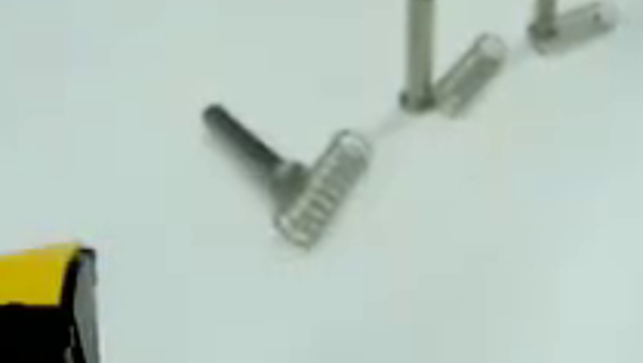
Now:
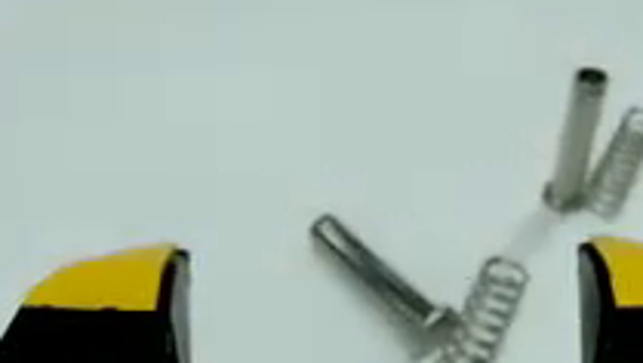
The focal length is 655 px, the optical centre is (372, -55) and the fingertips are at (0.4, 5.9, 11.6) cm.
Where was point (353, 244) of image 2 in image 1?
[232, 121]
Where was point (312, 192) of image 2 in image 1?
[208, 96]
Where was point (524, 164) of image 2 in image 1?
[387, 78]
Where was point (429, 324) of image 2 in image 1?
[281, 175]
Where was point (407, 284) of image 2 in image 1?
[268, 149]
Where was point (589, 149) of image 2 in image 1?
[431, 56]
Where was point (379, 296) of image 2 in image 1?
[252, 162]
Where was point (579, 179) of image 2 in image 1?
[427, 84]
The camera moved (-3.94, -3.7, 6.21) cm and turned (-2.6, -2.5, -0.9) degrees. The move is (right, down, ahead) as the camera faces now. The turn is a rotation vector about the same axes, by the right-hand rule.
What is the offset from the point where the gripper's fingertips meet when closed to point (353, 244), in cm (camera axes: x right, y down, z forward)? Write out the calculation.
Match in image 1: (232, 121)
Lens distortion: too large to triangulate
Depth ≈ 19.2 cm
Right of the camera ≈ -0.6 cm
Down from the camera ≈ 9.5 cm
Offset = (right, down, depth) - fingertips = (-0.6, 9.5, 19.2) - (0.4, 5.9, 11.6) = (-1.0, 3.6, 7.6) cm
Between the fingers? no
